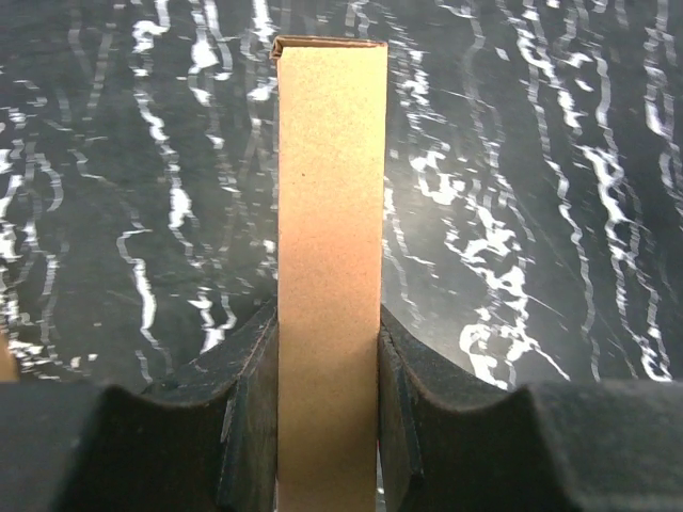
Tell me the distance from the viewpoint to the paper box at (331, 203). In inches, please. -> 4.2 inches
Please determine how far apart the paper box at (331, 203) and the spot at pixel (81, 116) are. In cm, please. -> 26.4 centimeters
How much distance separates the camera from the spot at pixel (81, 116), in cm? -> 28.7 centimeters
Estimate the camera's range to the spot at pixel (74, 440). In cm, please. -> 3.4 centimeters
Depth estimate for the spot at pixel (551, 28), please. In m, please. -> 0.319 meters
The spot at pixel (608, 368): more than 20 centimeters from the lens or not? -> yes
